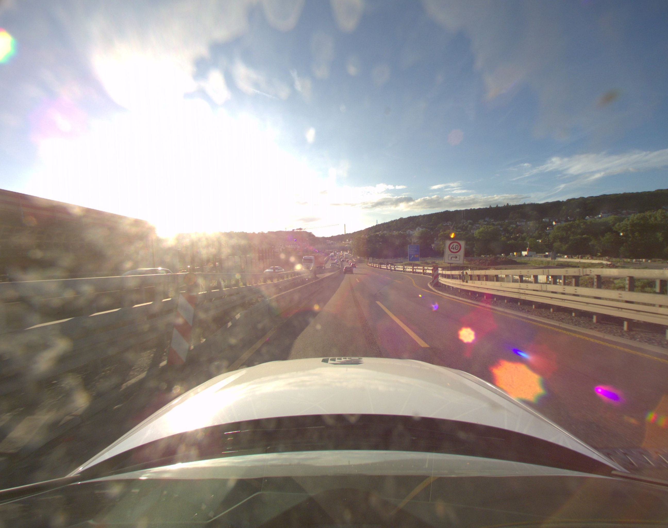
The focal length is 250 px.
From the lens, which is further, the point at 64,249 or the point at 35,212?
the point at 64,249

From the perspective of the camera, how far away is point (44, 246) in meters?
18.4

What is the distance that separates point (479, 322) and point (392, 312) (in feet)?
8.32

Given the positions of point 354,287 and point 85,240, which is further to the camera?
point 85,240

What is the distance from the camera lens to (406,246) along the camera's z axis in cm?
4544

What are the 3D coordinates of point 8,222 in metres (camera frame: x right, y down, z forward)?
(-20.99, -2.54, 15.89)

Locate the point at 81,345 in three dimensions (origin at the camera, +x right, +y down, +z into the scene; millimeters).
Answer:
(-3055, 966, 2968)

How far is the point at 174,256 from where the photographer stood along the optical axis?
102 feet

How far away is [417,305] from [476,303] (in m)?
2.35

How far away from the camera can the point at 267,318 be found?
691 cm

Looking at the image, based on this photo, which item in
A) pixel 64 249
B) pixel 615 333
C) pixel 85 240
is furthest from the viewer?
pixel 85 240

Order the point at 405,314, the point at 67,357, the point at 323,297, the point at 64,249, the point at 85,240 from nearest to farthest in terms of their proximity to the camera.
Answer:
the point at 67,357
the point at 405,314
the point at 323,297
the point at 64,249
the point at 85,240

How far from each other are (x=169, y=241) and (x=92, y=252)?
8.45 metres

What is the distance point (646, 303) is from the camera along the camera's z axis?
489 cm

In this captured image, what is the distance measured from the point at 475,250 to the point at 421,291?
4.98 m

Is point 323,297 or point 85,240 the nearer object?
point 323,297

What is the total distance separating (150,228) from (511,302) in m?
31.1

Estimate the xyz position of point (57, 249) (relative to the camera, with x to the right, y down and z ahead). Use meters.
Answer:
(-22.02, -1.02, 19.56)

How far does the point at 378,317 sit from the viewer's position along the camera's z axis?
756cm

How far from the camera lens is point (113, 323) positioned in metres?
3.50

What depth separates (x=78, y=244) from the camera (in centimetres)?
2091

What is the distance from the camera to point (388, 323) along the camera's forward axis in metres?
6.71

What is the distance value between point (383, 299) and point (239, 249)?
44818 millimetres
